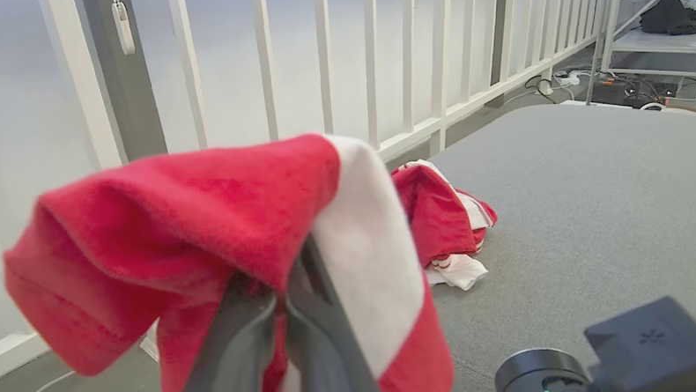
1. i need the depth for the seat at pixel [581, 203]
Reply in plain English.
From the viewpoint of this photo, the seat at pixel [581, 203] is 71.8 centimeters away.
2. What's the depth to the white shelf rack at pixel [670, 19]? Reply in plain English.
The depth of the white shelf rack at pixel [670, 19] is 269.2 centimeters.
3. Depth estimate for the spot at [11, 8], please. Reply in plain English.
The spot at [11, 8] has a depth from the camera of 68.8 centimeters.
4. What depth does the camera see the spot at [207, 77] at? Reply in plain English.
The range from the camera to the spot at [207, 77] is 104.6 centimeters.
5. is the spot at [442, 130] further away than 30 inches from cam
yes
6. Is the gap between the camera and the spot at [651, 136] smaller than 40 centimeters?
no
